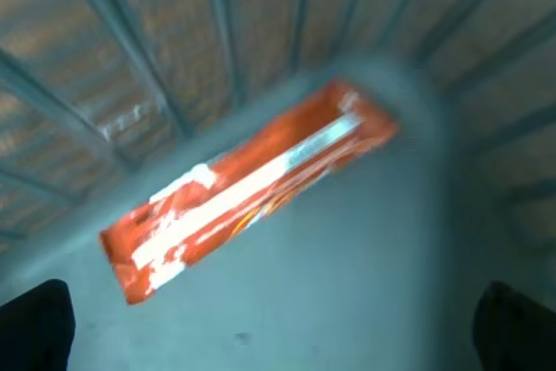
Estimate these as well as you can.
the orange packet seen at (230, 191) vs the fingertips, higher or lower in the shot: Higher.
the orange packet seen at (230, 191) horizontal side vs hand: Left.
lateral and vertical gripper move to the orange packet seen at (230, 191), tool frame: 2 cm to the left; 7 cm down.
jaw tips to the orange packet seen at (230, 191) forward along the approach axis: 15 cm.
